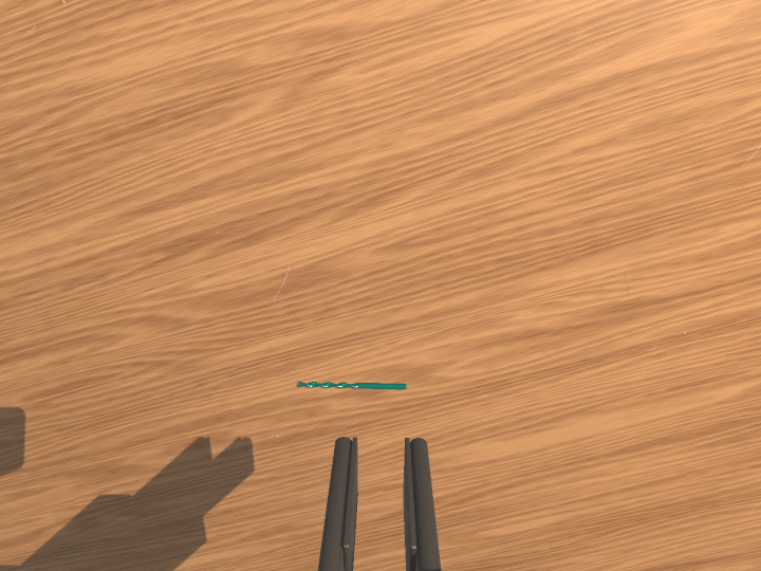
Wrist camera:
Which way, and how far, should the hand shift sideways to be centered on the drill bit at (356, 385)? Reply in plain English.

Should be 1.3 centimeters to the left.

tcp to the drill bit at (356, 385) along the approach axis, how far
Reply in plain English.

10.1 centimeters along the approach axis.

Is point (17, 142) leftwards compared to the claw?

yes

